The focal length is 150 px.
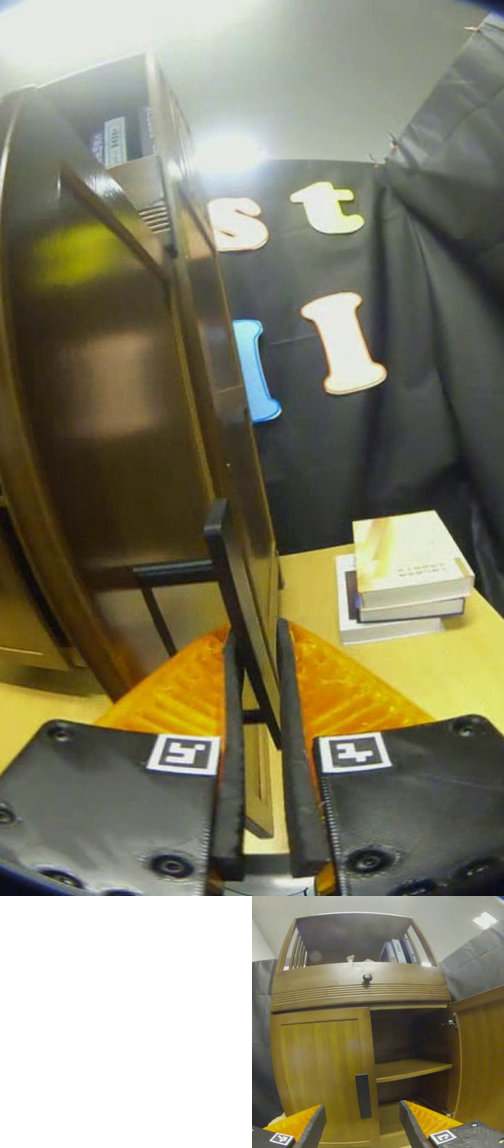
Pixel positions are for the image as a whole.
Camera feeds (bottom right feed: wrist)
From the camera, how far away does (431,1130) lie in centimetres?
7.2

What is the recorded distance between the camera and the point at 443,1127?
73 mm

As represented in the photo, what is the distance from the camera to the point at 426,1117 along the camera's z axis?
91 mm

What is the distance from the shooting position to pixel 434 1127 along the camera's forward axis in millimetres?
76

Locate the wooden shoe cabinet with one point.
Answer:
(361, 989)

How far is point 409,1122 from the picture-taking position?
0.090 meters

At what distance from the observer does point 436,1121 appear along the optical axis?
0.269 ft

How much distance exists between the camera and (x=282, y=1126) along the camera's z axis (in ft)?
0.212

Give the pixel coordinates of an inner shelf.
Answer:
[411, 1069]

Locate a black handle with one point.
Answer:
(363,1096)
